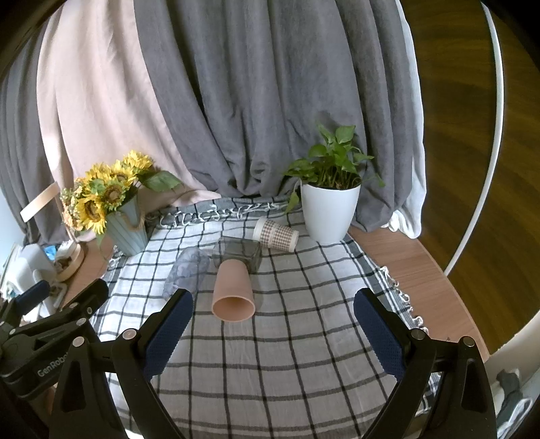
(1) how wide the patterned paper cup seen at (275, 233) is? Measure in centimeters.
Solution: 5.9 centimeters
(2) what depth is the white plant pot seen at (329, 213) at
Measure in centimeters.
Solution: 43.7 centimeters
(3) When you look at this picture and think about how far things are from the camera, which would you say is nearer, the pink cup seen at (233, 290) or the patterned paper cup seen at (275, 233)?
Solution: the pink cup
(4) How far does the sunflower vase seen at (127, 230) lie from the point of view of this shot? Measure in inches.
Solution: 17.8 inches
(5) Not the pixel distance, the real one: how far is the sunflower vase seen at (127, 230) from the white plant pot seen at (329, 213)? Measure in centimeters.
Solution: 51.0 centimeters
